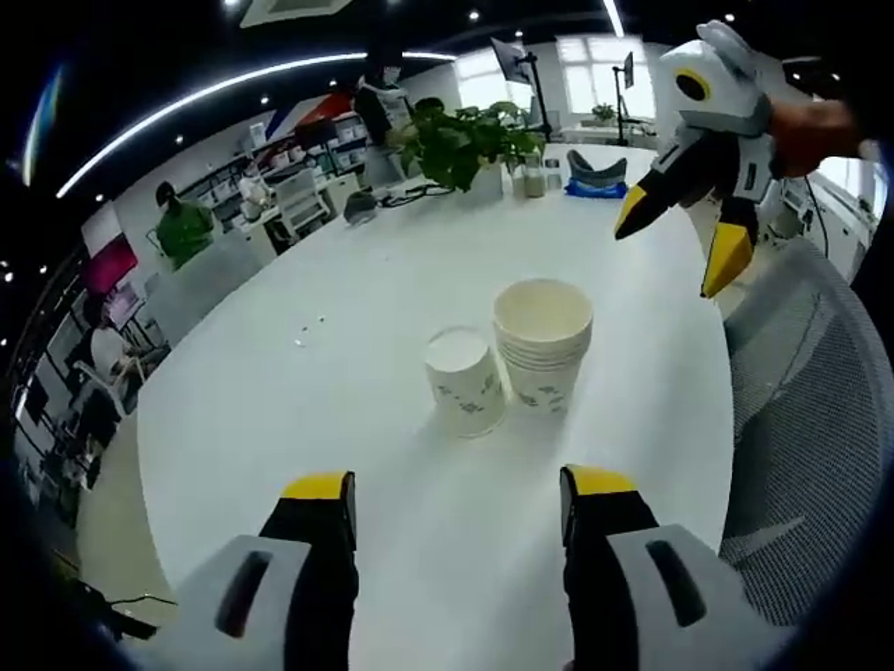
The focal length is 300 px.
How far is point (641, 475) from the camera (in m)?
0.19
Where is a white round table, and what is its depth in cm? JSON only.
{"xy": [349, 378], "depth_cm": 36.3}
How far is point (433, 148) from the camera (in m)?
0.65
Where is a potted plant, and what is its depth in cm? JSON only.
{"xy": [468, 140], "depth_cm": 60.4}
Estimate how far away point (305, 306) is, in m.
0.55
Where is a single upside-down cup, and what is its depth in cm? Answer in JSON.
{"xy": [465, 382], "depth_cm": 22.7}
